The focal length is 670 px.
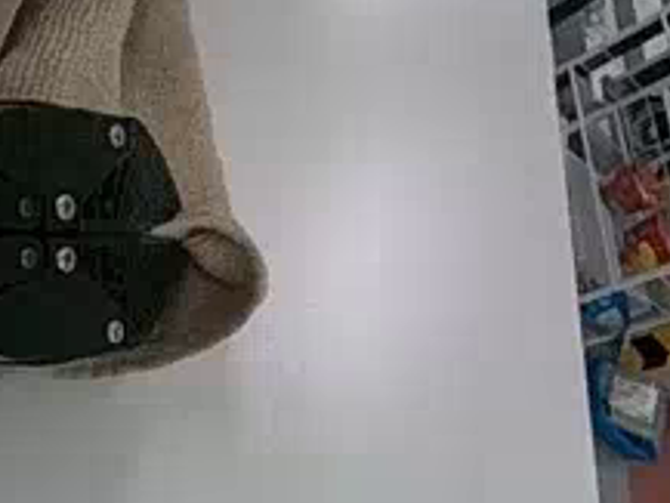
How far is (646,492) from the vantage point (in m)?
2.042

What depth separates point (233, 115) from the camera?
29.2cm

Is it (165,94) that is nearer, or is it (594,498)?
(165,94)

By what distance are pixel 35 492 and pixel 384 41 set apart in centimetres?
29.4

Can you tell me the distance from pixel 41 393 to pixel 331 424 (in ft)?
0.349

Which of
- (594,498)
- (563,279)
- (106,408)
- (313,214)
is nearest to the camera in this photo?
(106,408)

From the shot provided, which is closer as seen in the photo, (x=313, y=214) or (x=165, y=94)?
(x=165, y=94)

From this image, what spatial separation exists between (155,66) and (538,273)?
10.21 inches

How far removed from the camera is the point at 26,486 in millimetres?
193

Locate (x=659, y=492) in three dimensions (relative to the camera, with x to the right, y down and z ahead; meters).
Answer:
(1.050, 0.781, 2.085)

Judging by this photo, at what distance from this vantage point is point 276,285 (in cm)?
27.4

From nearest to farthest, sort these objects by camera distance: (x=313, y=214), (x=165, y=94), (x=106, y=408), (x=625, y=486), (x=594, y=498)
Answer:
(x=106, y=408)
(x=165, y=94)
(x=313, y=214)
(x=594, y=498)
(x=625, y=486)

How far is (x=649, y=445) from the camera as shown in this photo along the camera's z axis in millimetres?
1916

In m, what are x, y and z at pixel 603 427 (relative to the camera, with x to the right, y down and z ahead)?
(0.783, 0.513, 1.892)

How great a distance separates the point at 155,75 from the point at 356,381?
0.471 feet

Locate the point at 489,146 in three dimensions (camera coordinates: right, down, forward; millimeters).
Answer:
(101, -68, 425)

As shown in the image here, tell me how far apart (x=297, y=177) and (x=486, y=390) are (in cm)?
14.2

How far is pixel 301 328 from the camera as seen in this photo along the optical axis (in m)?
0.273

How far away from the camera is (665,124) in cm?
230.5

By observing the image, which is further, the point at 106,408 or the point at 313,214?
the point at 313,214

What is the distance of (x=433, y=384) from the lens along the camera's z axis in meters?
0.311

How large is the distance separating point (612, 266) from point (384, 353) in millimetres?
1318

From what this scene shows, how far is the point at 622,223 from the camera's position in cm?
159.1
